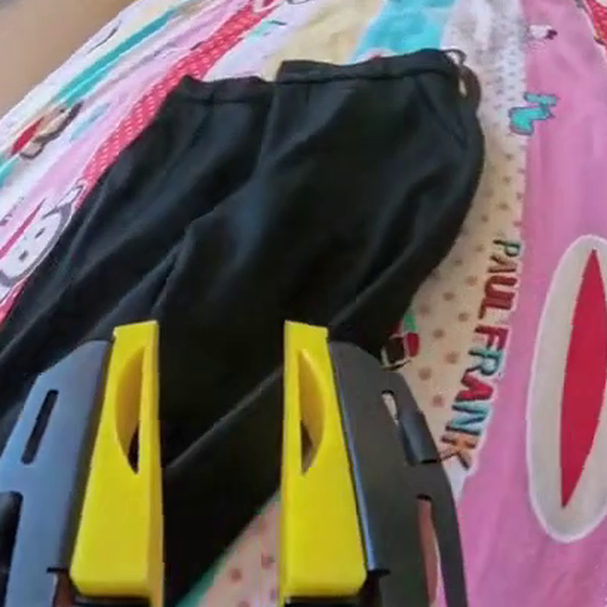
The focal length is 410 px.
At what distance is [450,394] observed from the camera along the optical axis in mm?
243

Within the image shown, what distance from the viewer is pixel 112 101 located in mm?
628

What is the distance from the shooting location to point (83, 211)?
16.35 inches

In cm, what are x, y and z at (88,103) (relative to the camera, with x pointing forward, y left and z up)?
(66.0, 38.2, 38.8)

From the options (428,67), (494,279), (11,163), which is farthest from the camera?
(11,163)

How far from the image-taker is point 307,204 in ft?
1.04

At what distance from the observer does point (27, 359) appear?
30.9 cm

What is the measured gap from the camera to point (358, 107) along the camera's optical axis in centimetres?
36.6

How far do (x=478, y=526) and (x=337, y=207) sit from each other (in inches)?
9.36

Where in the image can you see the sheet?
[600, 207]

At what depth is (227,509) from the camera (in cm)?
22.1

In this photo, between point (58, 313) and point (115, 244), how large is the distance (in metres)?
0.08

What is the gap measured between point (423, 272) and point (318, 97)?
0.22 meters

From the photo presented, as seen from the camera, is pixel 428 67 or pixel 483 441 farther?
pixel 428 67

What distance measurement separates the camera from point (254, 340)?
27.5cm

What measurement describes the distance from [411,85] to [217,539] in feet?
1.37

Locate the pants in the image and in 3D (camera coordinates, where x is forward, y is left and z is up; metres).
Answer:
[273,207], at (0.305, 0.020, 0.072)

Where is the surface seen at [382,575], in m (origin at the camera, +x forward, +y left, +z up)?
(0.061, -0.015, -0.045)

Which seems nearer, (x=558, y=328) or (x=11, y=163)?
(x=558, y=328)
